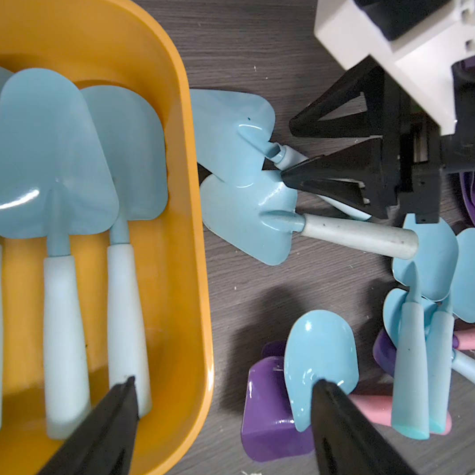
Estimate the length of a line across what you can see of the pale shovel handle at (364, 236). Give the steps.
Actual span ≈ 9.8 cm
Edge pixels: (304, 226), (417, 246)
Span in pixels = sqrt((417 - 304)^2 + (246 - 226)^2) = 115 px
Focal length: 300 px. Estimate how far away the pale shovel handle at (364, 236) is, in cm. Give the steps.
Distance = focal length * actual span / span in pixels = 300 * 9.8 / 115 = 25.6 cm
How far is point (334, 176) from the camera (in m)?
0.199
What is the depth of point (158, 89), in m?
0.186
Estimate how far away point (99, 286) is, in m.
0.204
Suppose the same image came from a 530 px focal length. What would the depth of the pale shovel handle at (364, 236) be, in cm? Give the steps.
Distance = focal length * actual span / span in pixels = 530 * 9.8 / 115 = 45.2 cm
